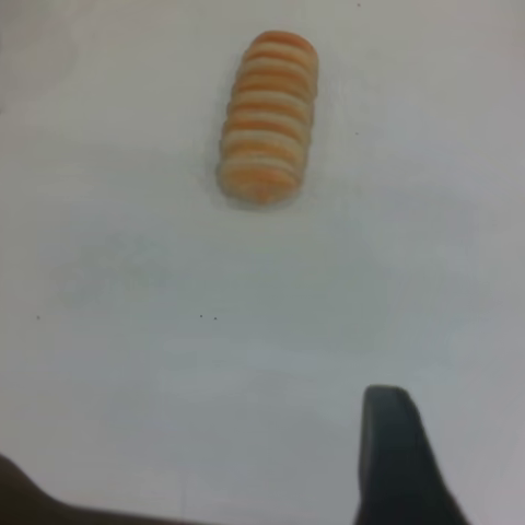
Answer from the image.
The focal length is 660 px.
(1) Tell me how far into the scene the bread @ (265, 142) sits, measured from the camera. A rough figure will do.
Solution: 0.45 metres.
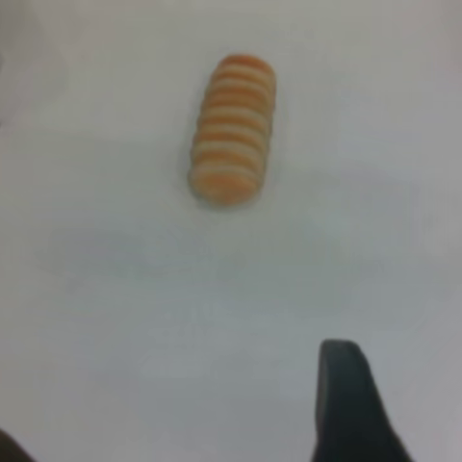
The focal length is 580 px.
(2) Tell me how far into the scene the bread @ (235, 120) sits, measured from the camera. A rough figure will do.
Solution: 0.48 metres.
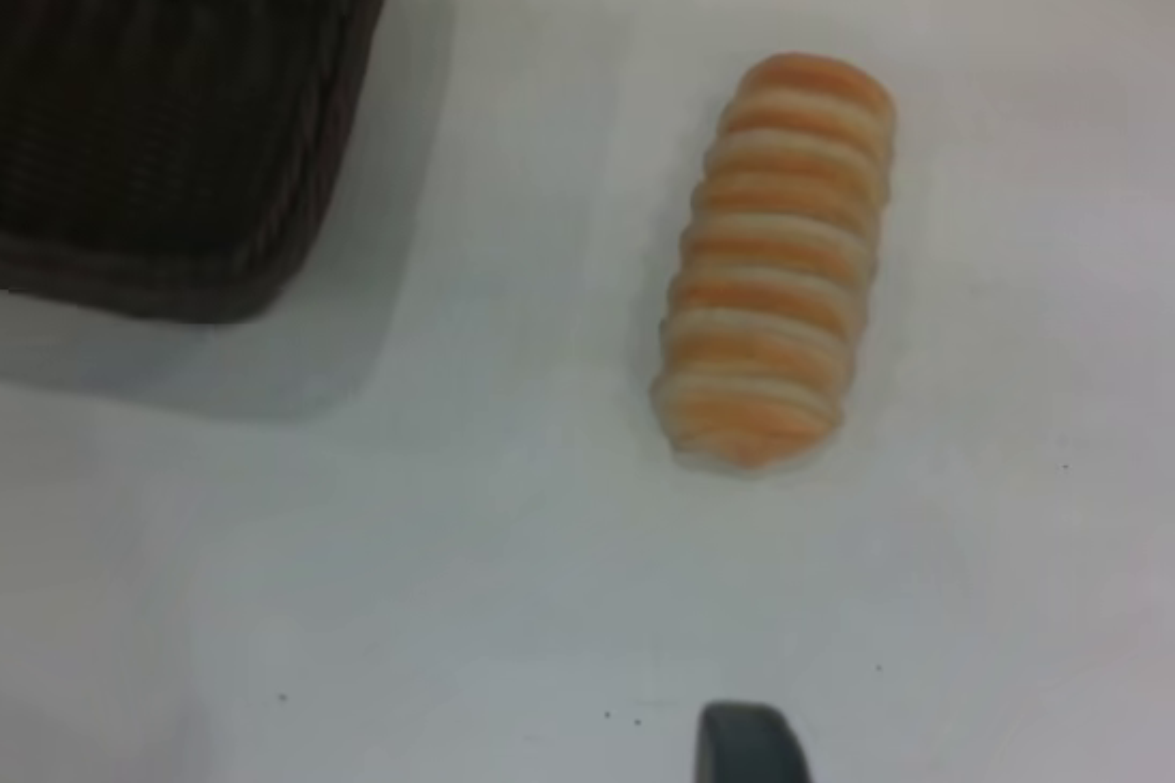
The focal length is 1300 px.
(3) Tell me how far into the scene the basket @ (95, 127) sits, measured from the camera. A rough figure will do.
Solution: 0.48 metres.
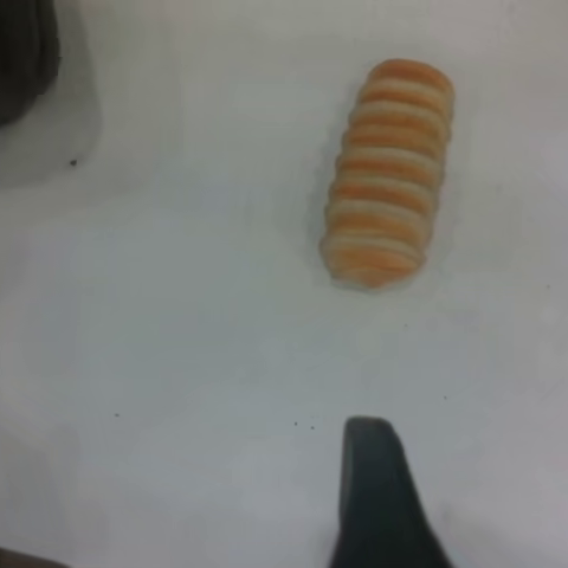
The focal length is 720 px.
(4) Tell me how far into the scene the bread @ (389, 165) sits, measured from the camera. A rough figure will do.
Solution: 0.41 metres.
